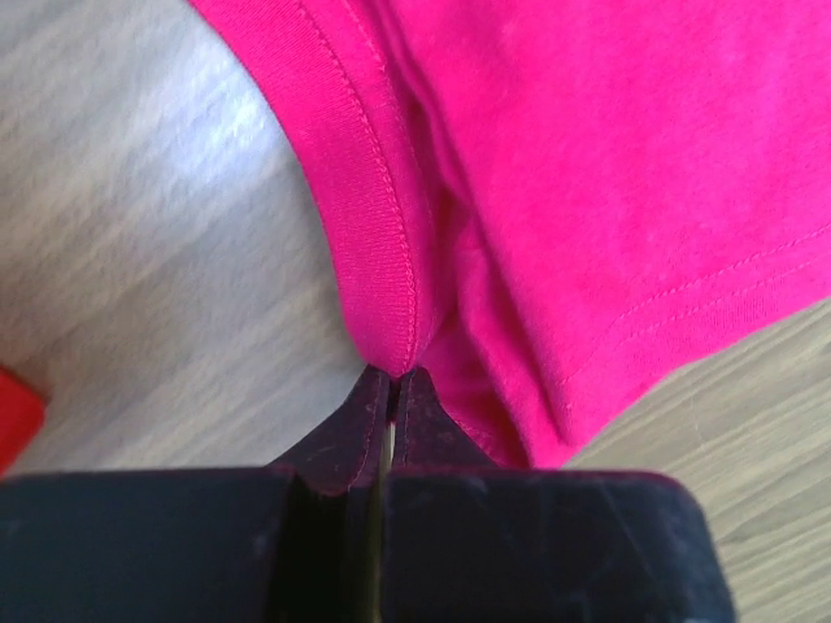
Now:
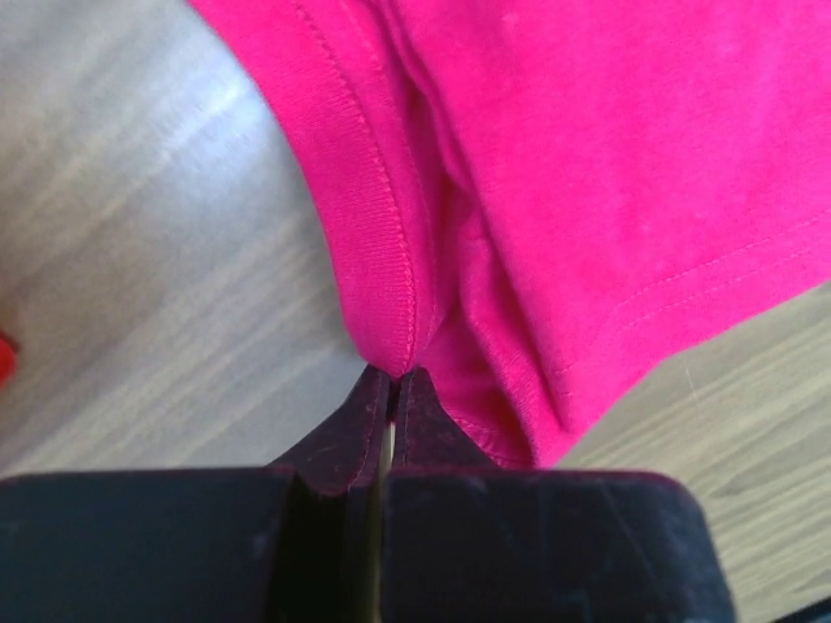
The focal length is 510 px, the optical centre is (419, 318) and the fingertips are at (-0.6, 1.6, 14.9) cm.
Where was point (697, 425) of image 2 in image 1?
[704, 476]
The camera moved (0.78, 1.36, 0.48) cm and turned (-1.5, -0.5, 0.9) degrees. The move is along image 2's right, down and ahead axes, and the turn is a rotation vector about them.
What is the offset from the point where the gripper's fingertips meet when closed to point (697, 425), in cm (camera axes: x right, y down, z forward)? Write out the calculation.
Same point in image 1: (704, 476)
Lens distortion: small
Without the rotation = (704, 476) rotated by (1.5, 0.5, -0.9) degrees = (710, 458)
Disparity in y = 458 − 425 = 33 px
Pixels from centre = 458 − 318 = 140 px
Depth = (focal length × move down − pixels from centre × move ahead) ÷ disparity = (510 × 1.36 − 140 × 0.48) ÷ 33 = (693.6 − 67.2) ÷ 33 = 626.4 ÷ 33 = 19.0 cm
Right of the camera = (x − centre x) × depth ÷ focal length = (697 − 419) × 19.0 ÷ 510 = 10.4 cm
Down from the camera = (y − centre y) × depth ÷ focal length = (425 − 318) × 19.0 ÷ 510 = 4.0 cm
Offset = (right, down, depth) − fingertips = (10.4, 4.0, 19.0) − (-0.6, 1.6, 14.9) = (11.0, 2.4, 4.1) cm
Would closing now pinch that exact spot? no
